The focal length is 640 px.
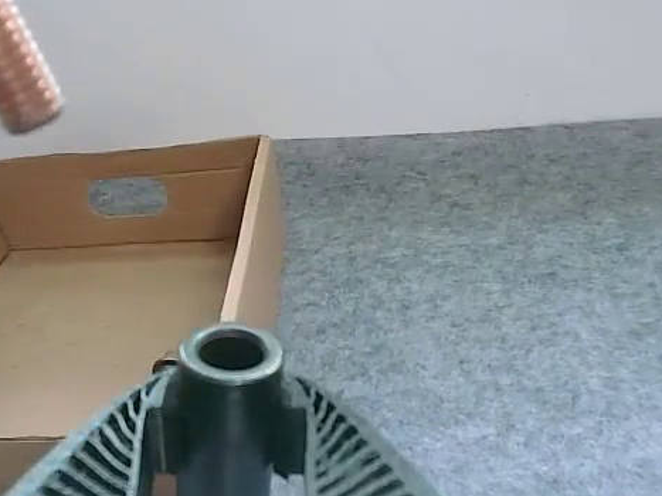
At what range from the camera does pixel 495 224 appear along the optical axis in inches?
14.25

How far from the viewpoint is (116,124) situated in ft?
1.506

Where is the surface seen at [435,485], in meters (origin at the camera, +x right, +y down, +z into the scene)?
(0.041, 0.092, 0.247)

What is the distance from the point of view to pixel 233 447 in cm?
11.4

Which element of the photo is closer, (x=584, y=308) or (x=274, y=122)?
(x=584, y=308)

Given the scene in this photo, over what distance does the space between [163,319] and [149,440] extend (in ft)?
0.772

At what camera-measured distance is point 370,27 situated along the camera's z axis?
0.407 meters

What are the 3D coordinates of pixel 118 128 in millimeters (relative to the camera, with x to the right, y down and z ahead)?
(-154, -87, 461)

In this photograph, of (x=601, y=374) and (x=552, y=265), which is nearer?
(x=601, y=374)

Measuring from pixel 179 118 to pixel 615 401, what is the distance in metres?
0.330

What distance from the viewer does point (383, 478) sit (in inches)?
3.71

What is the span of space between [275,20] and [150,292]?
18.8 centimetres

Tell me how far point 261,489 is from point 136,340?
0.226m

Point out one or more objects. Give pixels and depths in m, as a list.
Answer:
- dark sleeve (226,420): 0.111 m

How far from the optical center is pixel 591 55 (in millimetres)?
409

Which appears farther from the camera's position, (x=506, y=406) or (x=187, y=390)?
(x=506, y=406)

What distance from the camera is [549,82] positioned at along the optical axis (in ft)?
1.381

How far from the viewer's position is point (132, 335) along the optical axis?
33.6 cm
